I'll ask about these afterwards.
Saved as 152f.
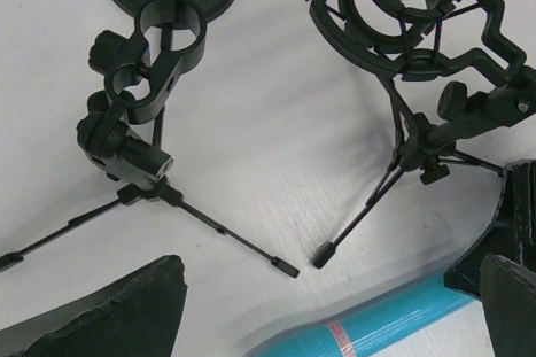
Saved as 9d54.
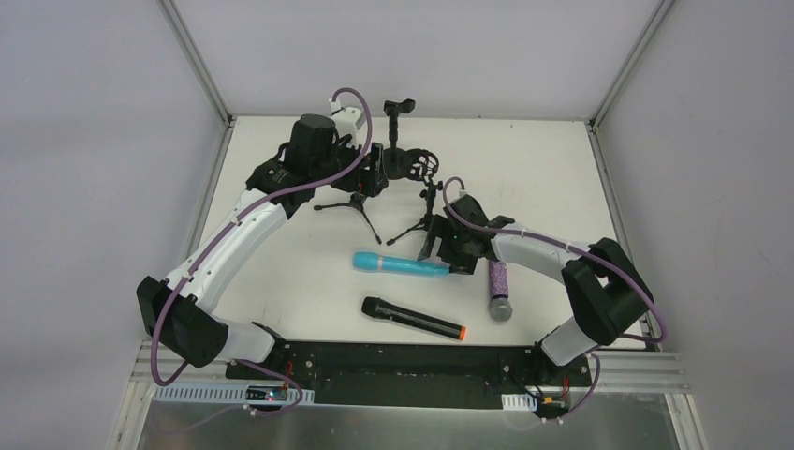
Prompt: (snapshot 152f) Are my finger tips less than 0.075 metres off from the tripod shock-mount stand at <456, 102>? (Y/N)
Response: N

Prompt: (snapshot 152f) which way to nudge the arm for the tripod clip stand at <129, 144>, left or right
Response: left

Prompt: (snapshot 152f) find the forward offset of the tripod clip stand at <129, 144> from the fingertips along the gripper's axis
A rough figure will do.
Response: 0.06 metres

